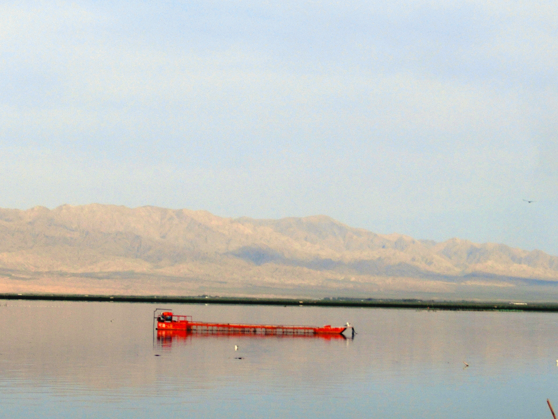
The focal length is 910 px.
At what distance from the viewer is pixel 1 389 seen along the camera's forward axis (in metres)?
50.9

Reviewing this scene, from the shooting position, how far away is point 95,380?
5773cm

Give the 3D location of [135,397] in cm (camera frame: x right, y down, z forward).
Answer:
(-773, 1010, 4884)

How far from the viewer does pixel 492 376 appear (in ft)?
219

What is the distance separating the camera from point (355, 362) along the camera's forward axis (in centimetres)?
7888

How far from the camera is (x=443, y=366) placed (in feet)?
246

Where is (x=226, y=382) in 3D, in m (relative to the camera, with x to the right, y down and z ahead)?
(-3.40, 11.12, 58.57)

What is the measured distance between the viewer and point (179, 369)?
67.0m

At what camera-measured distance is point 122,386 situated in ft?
178

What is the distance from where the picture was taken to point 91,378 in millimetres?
58878

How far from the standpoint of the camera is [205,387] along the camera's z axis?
5508cm
